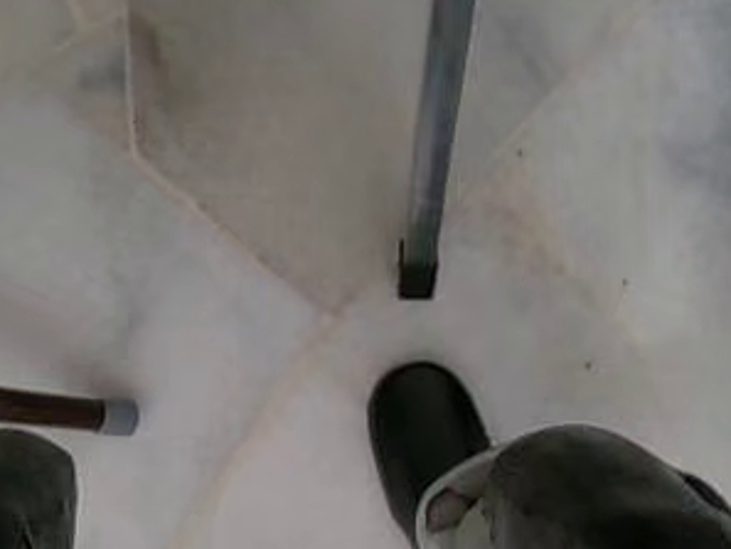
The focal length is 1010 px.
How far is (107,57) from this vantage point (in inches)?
25.41

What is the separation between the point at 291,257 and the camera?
644mm

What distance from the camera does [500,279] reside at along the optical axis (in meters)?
0.650

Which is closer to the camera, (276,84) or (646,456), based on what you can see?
(646,456)

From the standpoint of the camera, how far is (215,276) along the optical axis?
64.1 centimetres

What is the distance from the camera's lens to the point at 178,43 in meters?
0.648

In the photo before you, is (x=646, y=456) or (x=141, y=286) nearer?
(x=646, y=456)

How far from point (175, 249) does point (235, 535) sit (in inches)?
7.45

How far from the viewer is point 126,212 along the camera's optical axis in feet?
2.102

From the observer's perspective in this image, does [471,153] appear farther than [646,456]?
Yes

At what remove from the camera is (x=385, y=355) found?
64.4 centimetres

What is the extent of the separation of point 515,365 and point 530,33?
206 mm

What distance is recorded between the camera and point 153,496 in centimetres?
63.2

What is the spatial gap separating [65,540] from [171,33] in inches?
23.19

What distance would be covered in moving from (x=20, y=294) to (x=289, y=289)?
0.576 feet

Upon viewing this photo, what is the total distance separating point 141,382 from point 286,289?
0.367 ft

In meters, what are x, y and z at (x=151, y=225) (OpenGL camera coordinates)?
(-0.138, 0.032, -0.641)

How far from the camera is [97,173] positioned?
64.1cm

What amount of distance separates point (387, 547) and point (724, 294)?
26.2 centimetres

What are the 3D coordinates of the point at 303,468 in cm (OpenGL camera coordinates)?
(-4.0, -12.5, -63.7)

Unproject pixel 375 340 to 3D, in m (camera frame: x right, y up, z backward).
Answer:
(0.005, -0.043, -0.644)
